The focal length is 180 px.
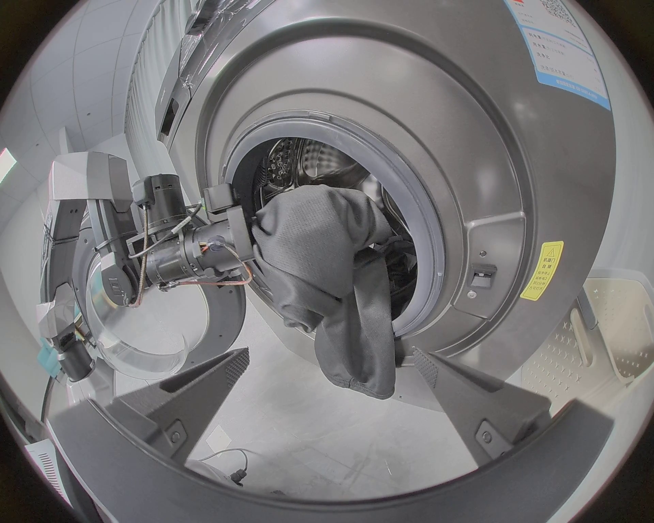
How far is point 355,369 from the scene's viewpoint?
0.787 feet

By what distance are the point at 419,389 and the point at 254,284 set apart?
42.2cm

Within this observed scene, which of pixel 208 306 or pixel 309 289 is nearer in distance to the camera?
pixel 309 289

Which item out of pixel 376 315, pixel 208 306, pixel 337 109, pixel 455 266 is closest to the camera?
pixel 337 109

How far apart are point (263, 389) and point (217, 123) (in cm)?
72.6

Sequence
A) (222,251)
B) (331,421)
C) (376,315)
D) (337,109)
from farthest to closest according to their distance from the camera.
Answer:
(331,421), (376,315), (222,251), (337,109)

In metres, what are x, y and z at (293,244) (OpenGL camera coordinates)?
(-0.027, 0.013, -0.140)

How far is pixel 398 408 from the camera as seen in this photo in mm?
374

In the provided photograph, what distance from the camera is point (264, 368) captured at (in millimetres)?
595

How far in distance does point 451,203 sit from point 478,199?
19mm

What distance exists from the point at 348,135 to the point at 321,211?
62 millimetres

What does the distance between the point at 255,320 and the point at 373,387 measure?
74.3cm

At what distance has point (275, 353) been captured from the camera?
0.646 metres

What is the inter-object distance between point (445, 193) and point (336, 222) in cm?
8.5

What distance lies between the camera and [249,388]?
1.747 feet

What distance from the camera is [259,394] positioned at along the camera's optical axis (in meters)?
0.505

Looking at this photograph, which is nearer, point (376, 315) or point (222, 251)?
point (222, 251)

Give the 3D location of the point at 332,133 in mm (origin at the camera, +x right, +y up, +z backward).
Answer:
(4, 94, -112)

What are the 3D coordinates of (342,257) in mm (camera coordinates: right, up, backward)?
(13, 3, -153)

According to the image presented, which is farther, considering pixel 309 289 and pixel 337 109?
pixel 309 289

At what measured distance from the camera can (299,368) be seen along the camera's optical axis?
564 millimetres

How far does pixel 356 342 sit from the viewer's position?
0.756 ft

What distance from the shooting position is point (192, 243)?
0.522 feet
